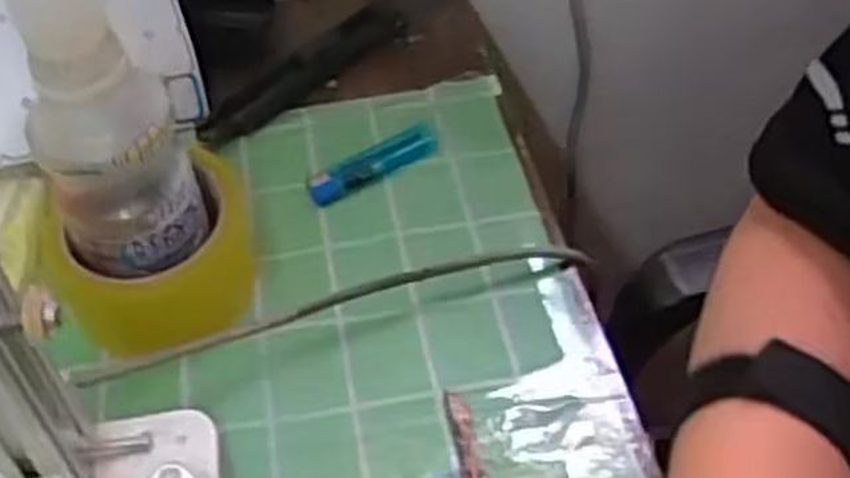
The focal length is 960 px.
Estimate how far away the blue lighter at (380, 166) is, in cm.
54.0
